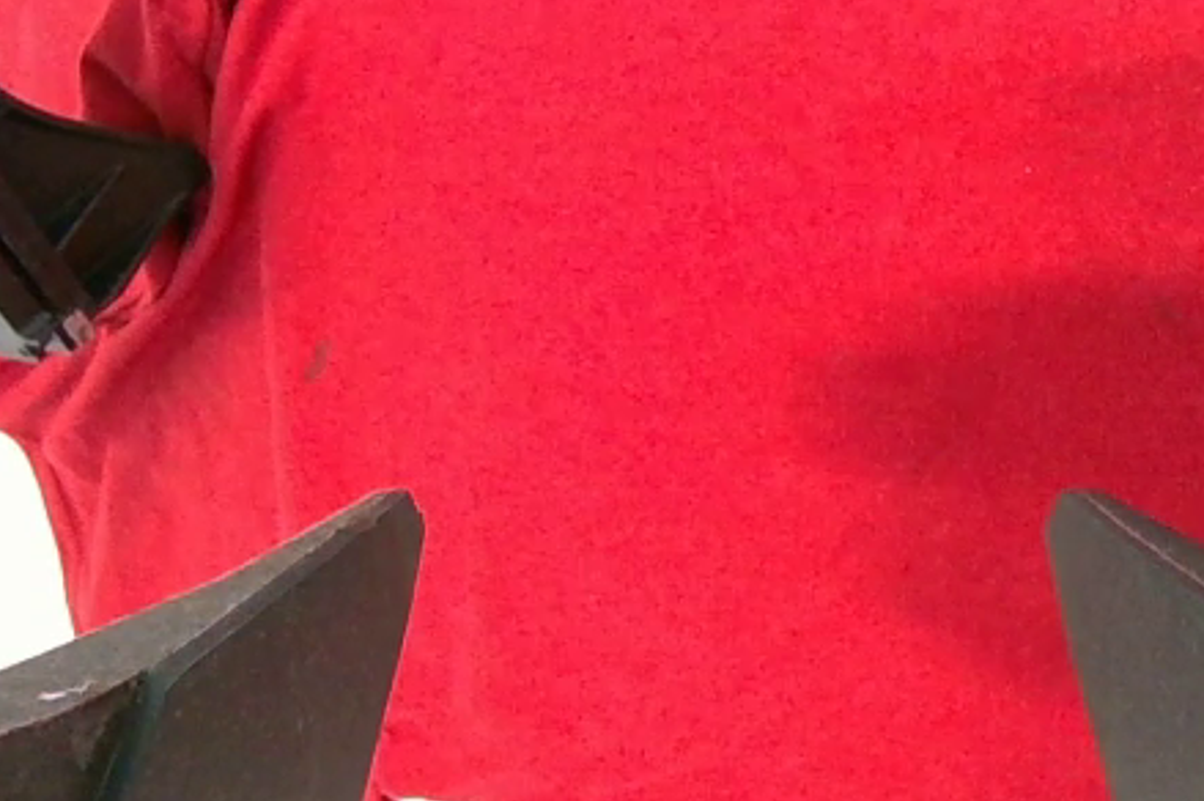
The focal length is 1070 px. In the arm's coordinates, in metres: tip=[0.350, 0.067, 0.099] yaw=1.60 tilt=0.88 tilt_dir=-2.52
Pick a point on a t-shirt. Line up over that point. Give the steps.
T-shirt: pixel (791, 133)
Where the gripper would land: (995, 389)
Offset right in the image ≈ -0.050 m
Offset up in the image ≈ 0.056 m
Image right, in the arm's axes = (cos(yaw), sin(yaw)) = (cos(1.60), sin(1.60)) = (-0.029, 1.000)
Image up, in the arm's axes = (-sin(yaw), cos(yaw)) = (-1.000, -0.029)
Move = offset right × image right + offset up × image up = -0.050 × (-0.029, 1.000) + 0.056 × (-1.000, -0.029) = (-0.055, -0.052) m
Target = tip + move = (0.350, 0.067) + (-0.055, -0.052) = (0.295, 0.015) m
Distance to move = √((-0.055)² + (-0.052)²) = 0.076 m
Lined up already (within 0.02 m)? 0.076 ≥ 0.02, so no
